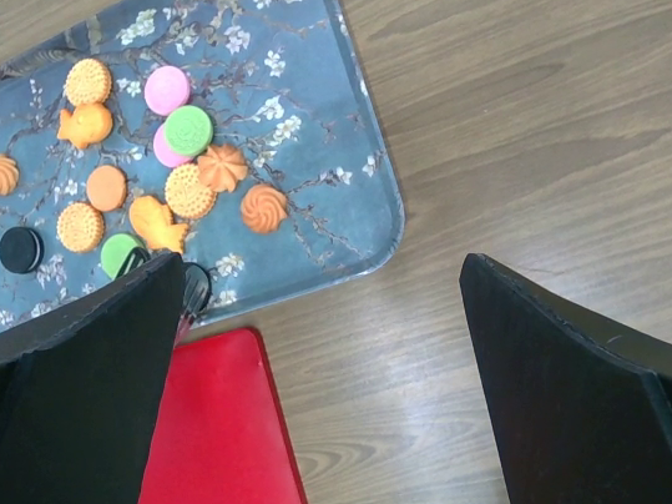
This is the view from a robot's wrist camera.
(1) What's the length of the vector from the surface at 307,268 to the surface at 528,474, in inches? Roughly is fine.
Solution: As the crow flies, the surface at 307,268 to the surface at 528,474 is 12 in.
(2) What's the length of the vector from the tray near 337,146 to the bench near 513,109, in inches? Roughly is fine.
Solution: As the crow flies, the tray near 337,146 to the bench near 513,109 is 6 in.
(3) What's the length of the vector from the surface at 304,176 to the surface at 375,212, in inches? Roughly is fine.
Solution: As the crow flies, the surface at 304,176 to the surface at 375,212 is 3 in.
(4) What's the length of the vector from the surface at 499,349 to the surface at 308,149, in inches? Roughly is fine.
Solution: As the crow flies, the surface at 499,349 to the surface at 308,149 is 12 in.
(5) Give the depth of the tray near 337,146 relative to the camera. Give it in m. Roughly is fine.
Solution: In camera coordinates, the tray near 337,146 has a depth of 0.41 m.
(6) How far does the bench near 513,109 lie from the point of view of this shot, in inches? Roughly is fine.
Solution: The depth of the bench near 513,109 is 15 in.
